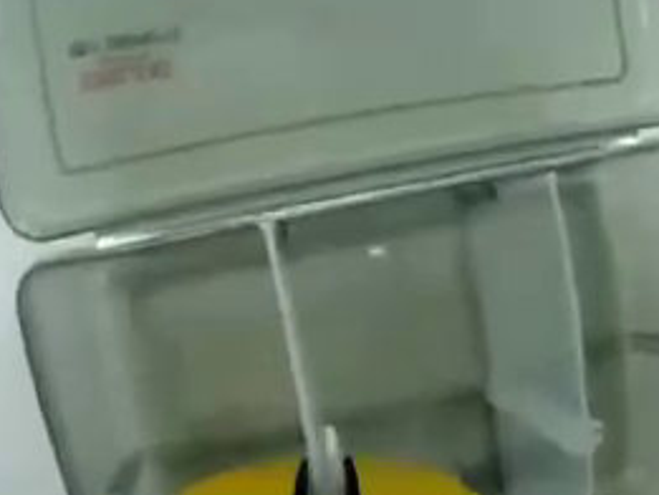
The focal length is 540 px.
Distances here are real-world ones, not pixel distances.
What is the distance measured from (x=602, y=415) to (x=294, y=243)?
0.375 ft

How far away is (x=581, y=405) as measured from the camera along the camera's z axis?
0.100 metres

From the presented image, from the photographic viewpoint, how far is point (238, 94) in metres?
0.108

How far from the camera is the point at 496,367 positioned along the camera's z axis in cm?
15.1

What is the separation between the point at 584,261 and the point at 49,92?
6.07 inches

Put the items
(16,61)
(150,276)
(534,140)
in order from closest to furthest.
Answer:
(16,61), (534,140), (150,276)

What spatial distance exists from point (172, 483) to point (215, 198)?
88 millimetres

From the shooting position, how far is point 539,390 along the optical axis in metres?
0.113

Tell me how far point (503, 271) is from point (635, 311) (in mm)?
51

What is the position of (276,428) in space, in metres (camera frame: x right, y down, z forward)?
(-0.015, 0.051, 0.145)

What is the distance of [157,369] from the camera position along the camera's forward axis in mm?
141

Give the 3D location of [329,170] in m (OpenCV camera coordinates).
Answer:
(0.000, -0.016, 0.112)

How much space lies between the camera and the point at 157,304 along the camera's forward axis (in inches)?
5.57

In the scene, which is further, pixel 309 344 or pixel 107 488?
pixel 309 344

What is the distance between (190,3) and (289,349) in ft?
0.301

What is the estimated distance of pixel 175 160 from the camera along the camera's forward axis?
108 mm

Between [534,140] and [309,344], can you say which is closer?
[534,140]

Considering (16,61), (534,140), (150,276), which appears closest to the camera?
(16,61)

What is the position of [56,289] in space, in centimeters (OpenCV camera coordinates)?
(-5.5, 0.9, 10.0)

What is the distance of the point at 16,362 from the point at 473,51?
0.495 feet

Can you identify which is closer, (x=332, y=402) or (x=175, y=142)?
(x=175, y=142)

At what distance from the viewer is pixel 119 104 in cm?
10.3

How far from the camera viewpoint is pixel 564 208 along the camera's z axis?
154 mm
